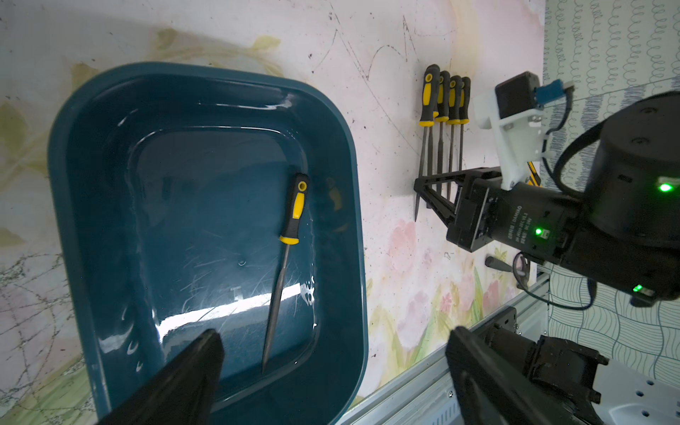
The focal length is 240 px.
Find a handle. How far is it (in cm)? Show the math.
Position in the image: (289, 238)
Opposite edges: (288, 244), (300, 173)
Size in the image = √((300 − 288)² + (244 − 173)²) = 72 px
Physical size ≈ 6.1 cm
Depth = focal length × physical size ÷ size in the image = 240 × 6.1 ÷ 72 = 20.3 cm
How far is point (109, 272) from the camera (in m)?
0.136
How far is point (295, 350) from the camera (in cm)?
23.8
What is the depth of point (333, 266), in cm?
22.4
